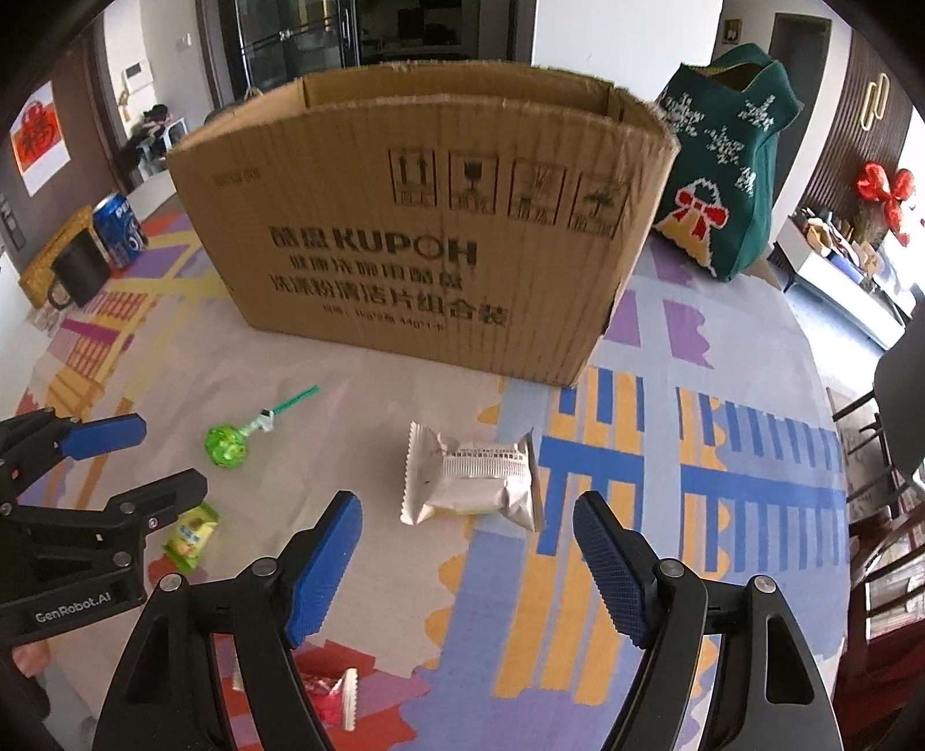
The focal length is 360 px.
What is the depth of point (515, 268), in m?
0.133
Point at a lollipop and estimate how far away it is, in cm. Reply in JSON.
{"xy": [226, 442], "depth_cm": 15.8}
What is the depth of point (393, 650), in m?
0.131
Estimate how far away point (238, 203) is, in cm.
12.3
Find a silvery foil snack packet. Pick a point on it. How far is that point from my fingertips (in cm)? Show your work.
Where the fingertips would meet: pixel (470, 495), depth ~ 12.9 cm
Silvery foil snack packet: pixel (454, 475), depth ~ 14.8 cm
Forward = object depth - fingertip depth = 14.8 - 12.9 = 1.9 cm
Right of the fingertips ~ -0.7 cm
Down from the fingertips ~ -0.4 cm
Distance = sqrt(forward**2 + right**2 + down**2) = sqrt(1.9**2 + (-0.7)**2 + (-0.4)**2) = 2.1 cm
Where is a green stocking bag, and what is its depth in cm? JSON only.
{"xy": [714, 222], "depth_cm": 22.1}
